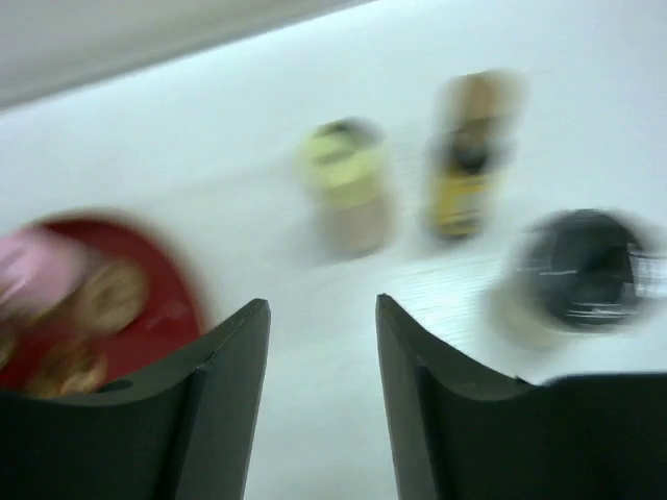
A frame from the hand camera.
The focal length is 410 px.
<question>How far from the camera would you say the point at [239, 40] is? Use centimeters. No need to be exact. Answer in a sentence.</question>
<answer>The range from the camera to the point at [239, 40] is 45 centimetres.</answer>
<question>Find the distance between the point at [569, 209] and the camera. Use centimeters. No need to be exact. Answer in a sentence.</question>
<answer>In camera coordinates, the point at [569, 209] has a depth of 32 centimetres.</answer>
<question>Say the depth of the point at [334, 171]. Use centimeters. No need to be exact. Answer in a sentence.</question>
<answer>From the viewpoint of this photo, the point at [334, 171] is 25 centimetres away.</answer>
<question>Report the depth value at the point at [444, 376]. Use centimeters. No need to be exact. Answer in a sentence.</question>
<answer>In camera coordinates, the point at [444, 376] has a depth of 8 centimetres.</answer>
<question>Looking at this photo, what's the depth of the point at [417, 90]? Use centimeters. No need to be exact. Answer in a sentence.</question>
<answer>The point at [417, 90] appears at a camera distance of 38 centimetres.</answer>
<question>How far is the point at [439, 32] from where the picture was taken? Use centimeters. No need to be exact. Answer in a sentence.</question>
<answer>The point at [439, 32] lies at roughly 40 centimetres from the camera.</answer>
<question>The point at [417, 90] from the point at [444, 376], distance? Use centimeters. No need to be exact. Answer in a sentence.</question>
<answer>The actual distance between the point at [417, 90] and the point at [444, 376] is close to 36 centimetres.</answer>
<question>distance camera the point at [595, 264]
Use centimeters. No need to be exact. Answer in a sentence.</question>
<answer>In this image, the depth of the point at [595, 264] is roughly 20 centimetres.</answer>
